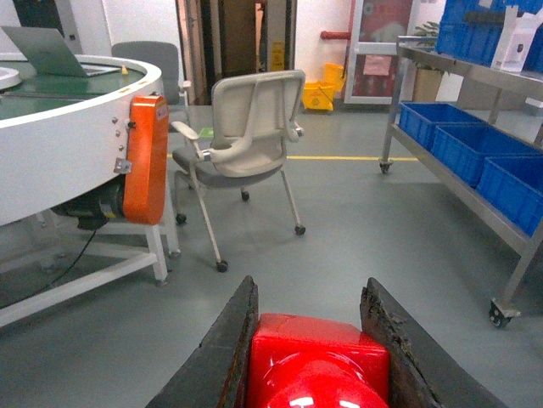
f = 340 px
Operator: What depth does the camera see the stainless-steel shelf located at (394, 110) at? Reply in plain English.
Robot: Its depth is about 242.0 cm.
Operator: Relative to the camera, is the glossy red block located at (318, 361) nearer than the spot at pixel (129, 138)?
Robot: yes
Operator: How far away from the viewer does the spot at pixel (232, 367) sit? Reply in plain English.
Robot: It's about 6.6 cm away.
Operator: What's the camera depth reading for the spot at pixel (408, 139)? Reply in plain English.
Robot: Approximately 217.8 cm.
Operator: Estimate the camera's range to the spot at pixel (128, 264). Reply in plain English.
Robot: Roughly 142.0 cm.
